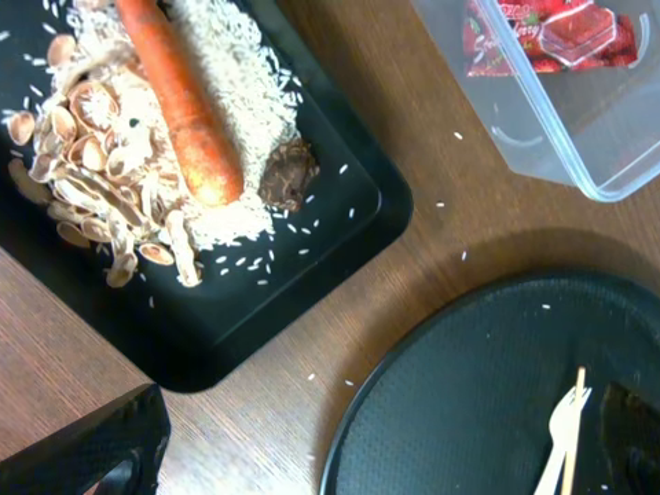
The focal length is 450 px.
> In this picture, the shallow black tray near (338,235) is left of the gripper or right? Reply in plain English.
Relative to my fingers, the shallow black tray near (338,235) is on my left.
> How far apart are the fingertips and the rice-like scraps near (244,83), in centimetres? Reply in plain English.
The gap from the gripper tips to the rice-like scraps near (244,83) is around 22.9 cm.
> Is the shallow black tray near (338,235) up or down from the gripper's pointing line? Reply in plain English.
For pointing at the shallow black tray near (338,235), the required vertical shift in gripper coordinates is down.
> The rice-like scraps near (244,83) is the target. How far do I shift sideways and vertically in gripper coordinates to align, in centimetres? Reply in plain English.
To line the gripper up with the rice-like scraps near (244,83) in its own frame, it should move 8.5 cm left and 4.4 cm up.
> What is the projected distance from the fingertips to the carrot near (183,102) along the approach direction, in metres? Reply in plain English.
Along the gripper's pointing direction, the carrot near (183,102) lies ahead of the fingertips by 0.175 m.
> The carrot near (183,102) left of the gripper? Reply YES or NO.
YES.
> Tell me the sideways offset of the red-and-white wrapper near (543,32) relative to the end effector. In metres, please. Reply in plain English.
The lateral move that lines the hand up with the red-and-white wrapper near (543,32) is 0.106 m right.
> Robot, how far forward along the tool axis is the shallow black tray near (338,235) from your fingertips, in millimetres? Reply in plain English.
The gripper's remaining advance to be level with the shallow black tray near (338,235) is 205 mm.
